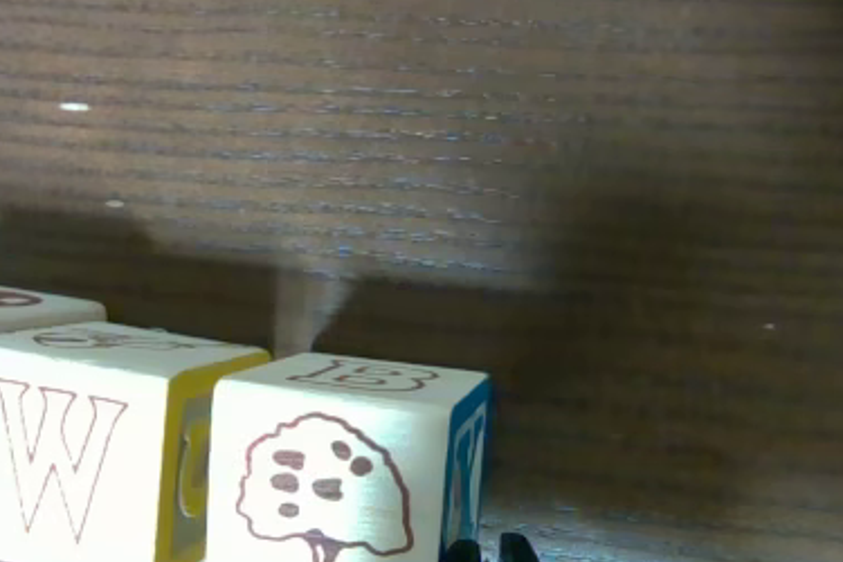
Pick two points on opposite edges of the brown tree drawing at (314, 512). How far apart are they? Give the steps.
Real size ≈ 2.1 cm
Endpoints: (237, 512), (408, 512)
Size in pixels = 408 - 237 = 171 px
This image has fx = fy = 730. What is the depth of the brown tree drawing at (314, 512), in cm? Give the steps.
Depth = focal length * real size / size in pixels = 730 * 2.1 / 171 = 9.0 cm
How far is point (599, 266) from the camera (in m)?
0.109
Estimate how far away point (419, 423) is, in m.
0.085
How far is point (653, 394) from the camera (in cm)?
10.9
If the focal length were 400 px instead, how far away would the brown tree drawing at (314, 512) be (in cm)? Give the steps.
Depth = focal length * real size / size in pixels = 400 * 2.1 / 171 = 4.9 cm
